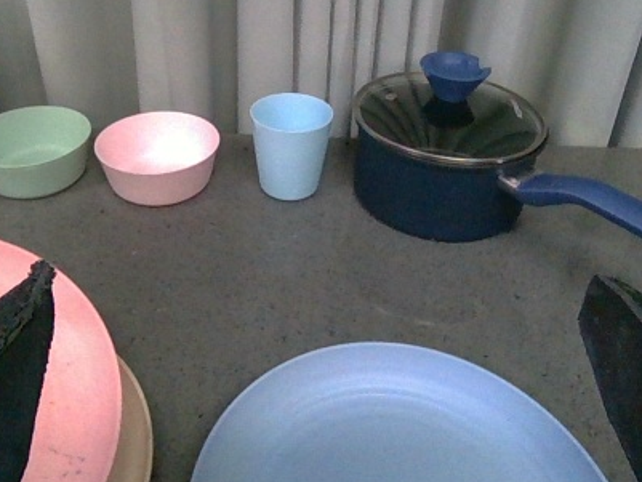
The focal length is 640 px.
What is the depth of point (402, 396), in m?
0.400
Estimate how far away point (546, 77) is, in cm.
69.2
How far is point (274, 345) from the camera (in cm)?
44.9
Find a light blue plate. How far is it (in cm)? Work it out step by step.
Position in the image: (364, 434)
Opposite edges: (210, 434), (570, 434)
Apparent size = 570 - 210 = 360 px
Actual size ≈ 20.4 cm
Distance = focal length × actual size / apparent size = 640 × 20.4 / 360 = 36.3 cm
